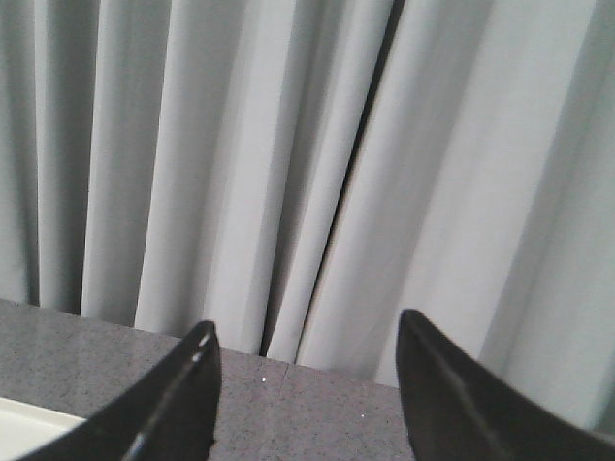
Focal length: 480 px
range to point 487,103 ... 58.5 centimeters.
point 359,358 z-depth ... 70.1 centimeters.
point 358,300 depth estimate ... 66.1 centimeters.
